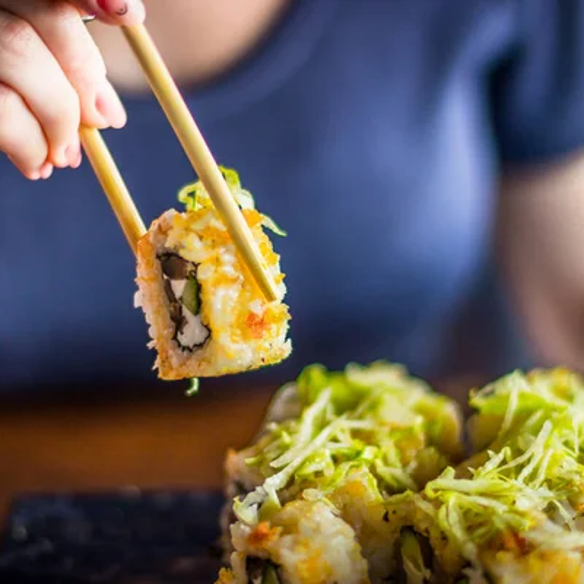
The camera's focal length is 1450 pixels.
1. How long is the vegetable filling @ (184, 301) please? Round it.
1 inch
2. Would the sushi roll @ (209, 291) go between two walls 0.98 inches apart? (yes/no)
No
3. camera to the sushi roll @ (209, 291) distance pls
Round it.
15 inches
